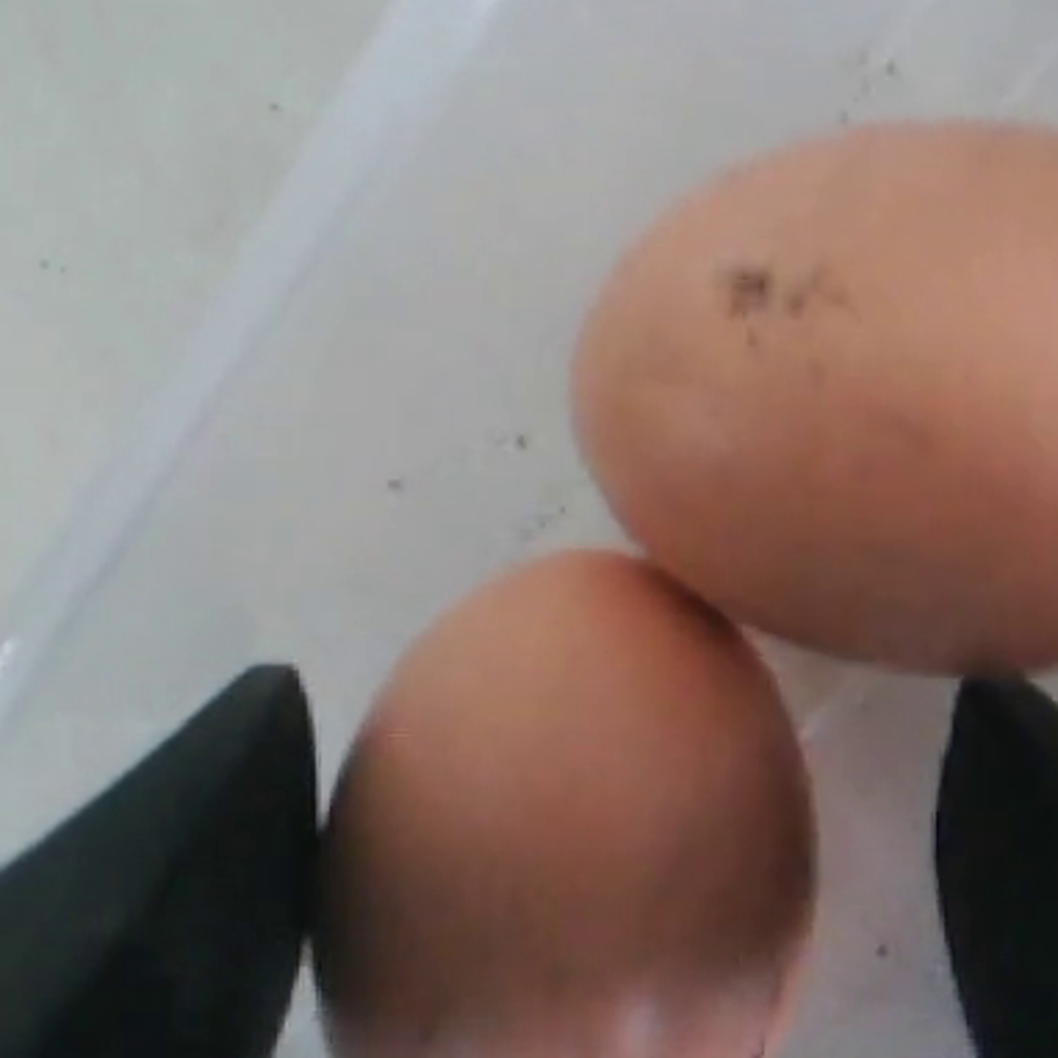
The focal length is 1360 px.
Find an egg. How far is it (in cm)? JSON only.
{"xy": [563, 920], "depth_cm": 9.5}
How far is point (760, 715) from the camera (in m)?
0.107
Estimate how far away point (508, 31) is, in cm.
15.6
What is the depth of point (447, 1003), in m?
0.096
